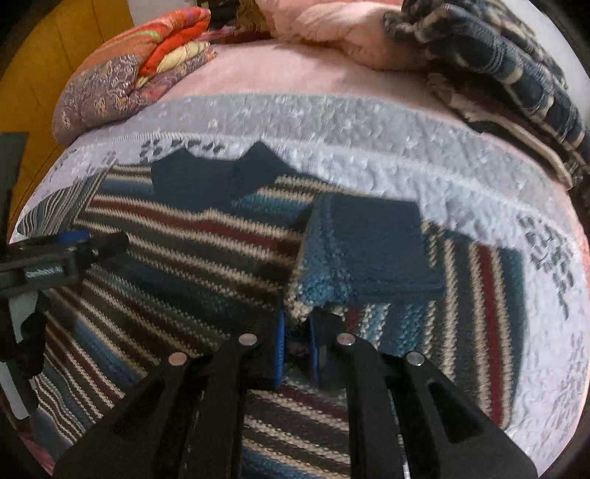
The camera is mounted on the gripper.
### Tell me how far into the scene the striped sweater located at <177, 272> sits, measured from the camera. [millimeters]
Around 183 millimeters.

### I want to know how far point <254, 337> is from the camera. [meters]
0.079 meters or so.

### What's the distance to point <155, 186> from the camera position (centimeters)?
Depth: 23.9 centimeters.

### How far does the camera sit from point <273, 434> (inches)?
Somewhere near 4.5 inches.

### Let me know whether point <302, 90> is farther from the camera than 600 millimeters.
nope

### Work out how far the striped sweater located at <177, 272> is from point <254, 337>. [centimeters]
My estimate is 13.9 centimeters.

